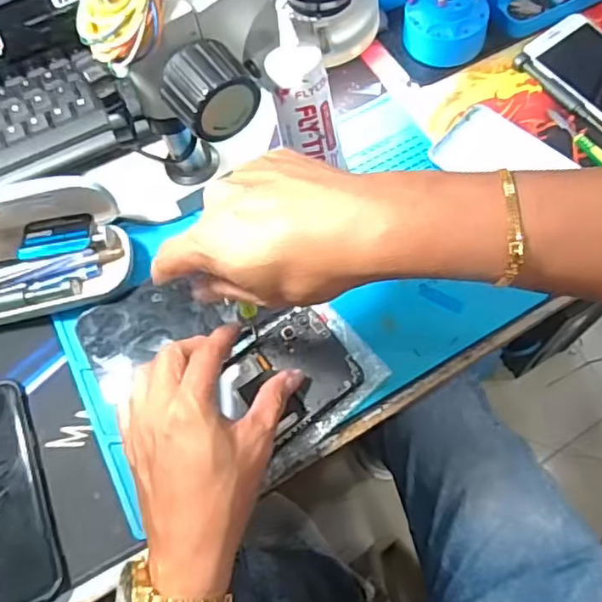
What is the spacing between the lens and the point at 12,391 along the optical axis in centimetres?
46.4

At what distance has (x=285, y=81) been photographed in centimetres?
39.2

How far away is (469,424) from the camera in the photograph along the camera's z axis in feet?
1.922

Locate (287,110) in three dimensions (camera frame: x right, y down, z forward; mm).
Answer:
(-9, -130, 407)

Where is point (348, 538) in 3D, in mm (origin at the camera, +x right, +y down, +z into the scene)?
(84, 400, 1083)

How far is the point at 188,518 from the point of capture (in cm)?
36.1

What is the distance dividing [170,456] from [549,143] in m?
0.396

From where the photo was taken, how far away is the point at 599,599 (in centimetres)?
51.4

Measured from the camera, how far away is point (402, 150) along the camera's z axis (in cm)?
51.4

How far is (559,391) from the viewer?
1195 mm

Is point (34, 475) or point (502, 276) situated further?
point (34, 475)

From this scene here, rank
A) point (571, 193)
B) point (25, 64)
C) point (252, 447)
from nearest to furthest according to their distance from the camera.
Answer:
point (571, 193)
point (252, 447)
point (25, 64)

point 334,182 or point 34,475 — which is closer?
point 334,182

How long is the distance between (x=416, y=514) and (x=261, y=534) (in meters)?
0.476

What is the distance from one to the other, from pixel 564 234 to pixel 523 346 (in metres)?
0.634

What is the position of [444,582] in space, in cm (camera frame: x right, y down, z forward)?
(12.7, 24.5, 55.7)

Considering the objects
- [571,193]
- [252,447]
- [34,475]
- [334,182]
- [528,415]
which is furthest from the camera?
[528,415]

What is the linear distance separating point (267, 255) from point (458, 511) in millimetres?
384

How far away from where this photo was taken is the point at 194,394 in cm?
37.8

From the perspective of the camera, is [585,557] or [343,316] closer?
[343,316]

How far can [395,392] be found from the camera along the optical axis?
44.9cm

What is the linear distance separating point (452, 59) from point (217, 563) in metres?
0.440

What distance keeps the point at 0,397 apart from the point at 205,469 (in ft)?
0.631
